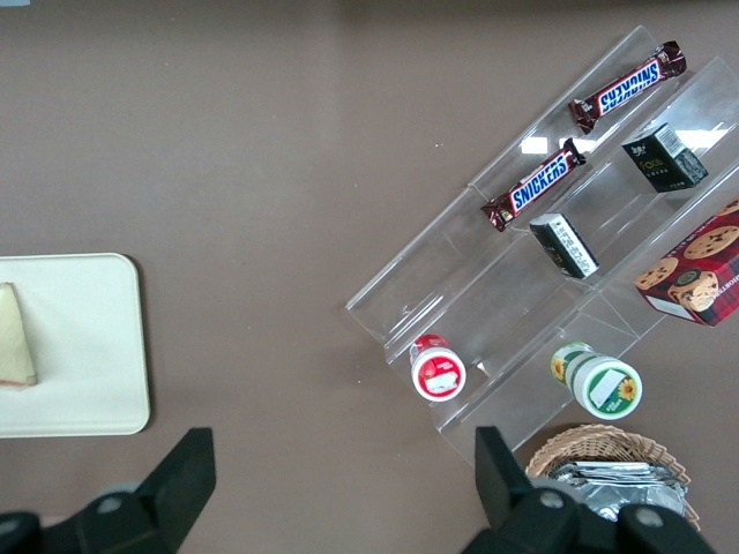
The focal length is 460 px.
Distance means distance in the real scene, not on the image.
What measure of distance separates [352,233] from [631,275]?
332mm

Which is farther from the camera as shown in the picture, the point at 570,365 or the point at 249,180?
the point at 249,180

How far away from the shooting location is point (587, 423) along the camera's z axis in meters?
0.639

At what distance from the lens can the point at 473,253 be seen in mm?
613

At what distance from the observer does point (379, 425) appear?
0.642m

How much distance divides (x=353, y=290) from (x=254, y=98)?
0.283 metres

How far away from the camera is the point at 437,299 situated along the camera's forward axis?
61.6 centimetres

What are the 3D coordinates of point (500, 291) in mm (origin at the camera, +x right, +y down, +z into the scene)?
(166, 24, 613)

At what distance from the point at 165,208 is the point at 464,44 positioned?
0.447 metres

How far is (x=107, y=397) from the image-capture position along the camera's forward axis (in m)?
0.646

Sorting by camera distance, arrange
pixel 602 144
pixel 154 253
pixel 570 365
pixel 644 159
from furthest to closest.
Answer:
pixel 154 253 → pixel 602 144 → pixel 644 159 → pixel 570 365

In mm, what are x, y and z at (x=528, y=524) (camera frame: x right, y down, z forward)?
(30, 50, 92)

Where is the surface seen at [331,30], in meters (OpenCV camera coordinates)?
(-0.057, -0.310, 0.587)

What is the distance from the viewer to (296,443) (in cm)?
64.7

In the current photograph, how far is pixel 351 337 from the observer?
630 millimetres

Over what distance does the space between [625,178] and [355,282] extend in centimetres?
37.5

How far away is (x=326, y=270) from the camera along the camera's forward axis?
0.621 metres

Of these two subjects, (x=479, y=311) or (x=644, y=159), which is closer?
(x=644, y=159)

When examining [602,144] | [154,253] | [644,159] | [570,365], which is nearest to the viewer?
[570,365]

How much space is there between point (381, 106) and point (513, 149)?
0.593ft

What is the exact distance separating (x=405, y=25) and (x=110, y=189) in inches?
17.45

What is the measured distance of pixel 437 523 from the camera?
660mm
